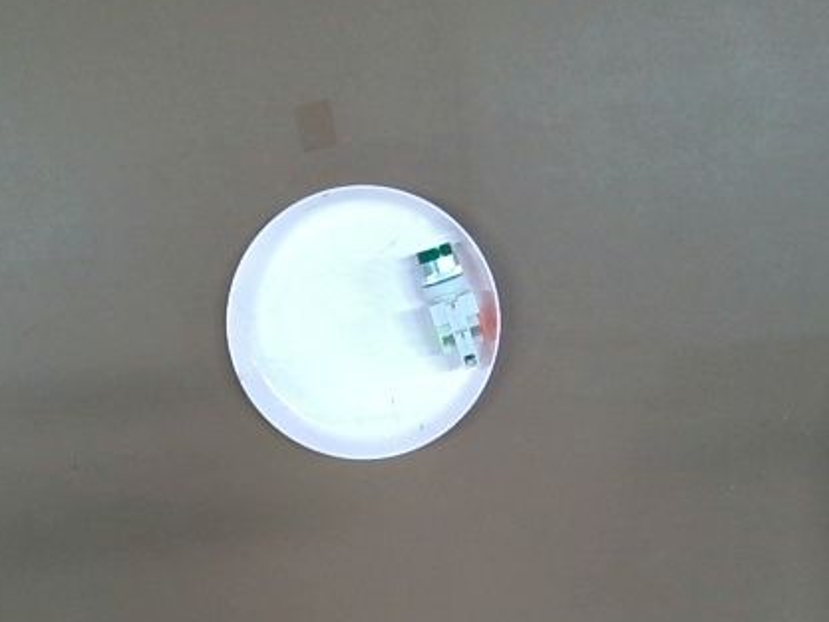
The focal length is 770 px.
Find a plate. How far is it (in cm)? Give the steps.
Pixel: (340, 360)
Edge pixels: (362, 185), (362, 458)
Size in the image = 458 − 185 = 273 px
Physical size ≈ 18.6 cm
Depth = focal length × physical size / size in the image = 770 × 18.6 / 273 = 52.5 cm
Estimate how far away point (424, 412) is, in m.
0.546
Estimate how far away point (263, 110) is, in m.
0.507
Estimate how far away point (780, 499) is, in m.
0.547
